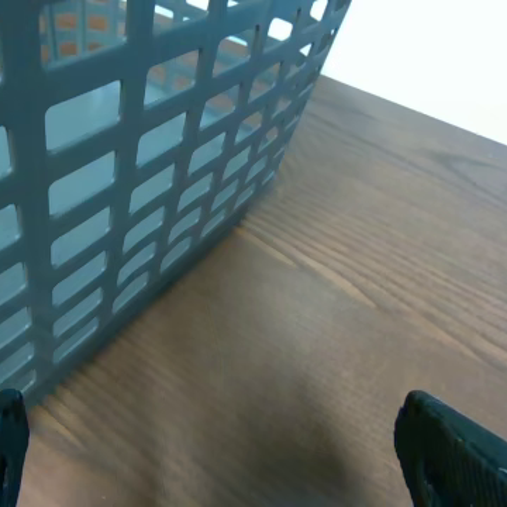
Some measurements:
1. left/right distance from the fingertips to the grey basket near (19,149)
4.4 cm left.
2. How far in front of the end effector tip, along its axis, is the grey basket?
3.6 cm.
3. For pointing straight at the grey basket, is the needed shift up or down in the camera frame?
Up.
